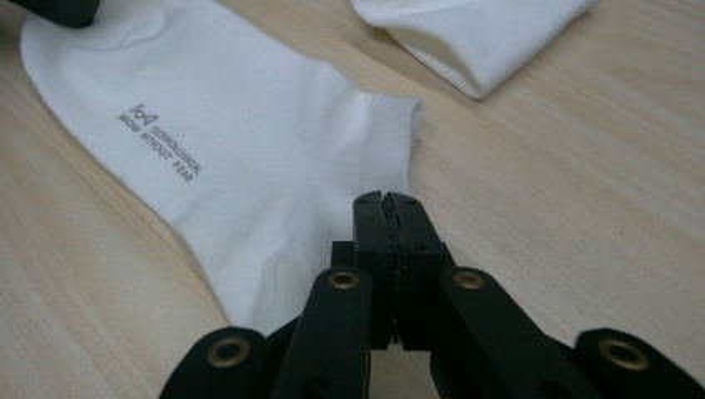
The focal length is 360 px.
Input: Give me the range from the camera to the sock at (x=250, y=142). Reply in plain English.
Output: About 0.129m.
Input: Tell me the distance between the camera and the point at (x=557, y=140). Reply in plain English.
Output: The depth is 0.130m.
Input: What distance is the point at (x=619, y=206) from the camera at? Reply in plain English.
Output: Roughly 0.118m.
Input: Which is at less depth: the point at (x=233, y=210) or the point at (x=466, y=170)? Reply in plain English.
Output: I'd say the point at (x=233, y=210).
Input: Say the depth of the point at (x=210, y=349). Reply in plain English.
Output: That's 0.057m.
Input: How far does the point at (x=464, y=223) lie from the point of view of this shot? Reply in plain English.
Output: Its depth is about 0.117m.
